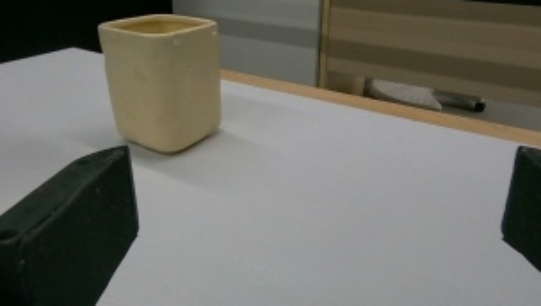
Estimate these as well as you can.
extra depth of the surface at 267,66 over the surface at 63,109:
125.5 centimetres
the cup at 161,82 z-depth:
31.3 centimetres
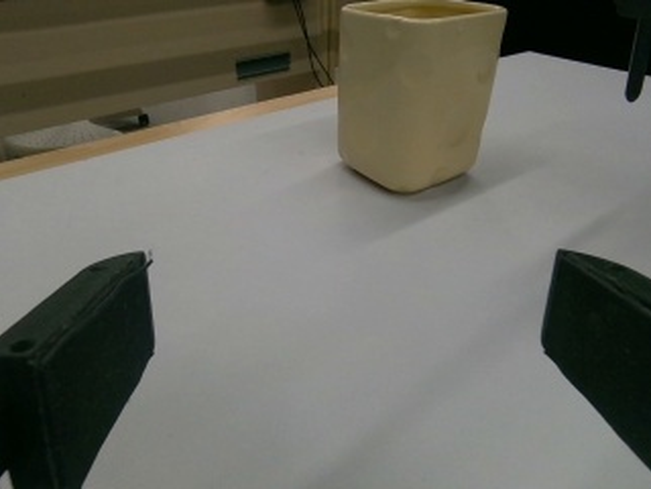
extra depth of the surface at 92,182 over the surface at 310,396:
14.6 centimetres
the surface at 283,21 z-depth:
147.9 centimetres
